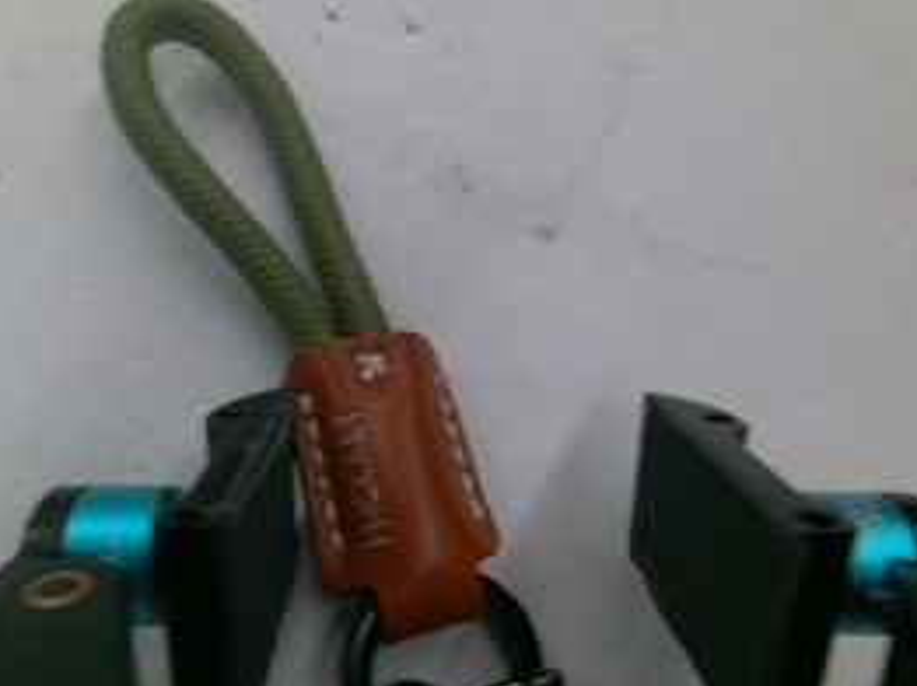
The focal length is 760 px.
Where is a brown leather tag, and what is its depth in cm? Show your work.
Location: (400, 512)
Edge pixels: (365, 337), (424, 633)
Size in the image = sqrt((424 - 365)**2 + (633 - 337)**2) = 302 px
Physical size ~ 4.0 cm
Depth = focal length * physical size / size in the image = 760 * 4.0 / 302 = 10.1 cm
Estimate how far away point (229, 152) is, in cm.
12.8
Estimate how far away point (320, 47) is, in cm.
13.5
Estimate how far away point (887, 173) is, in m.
0.133
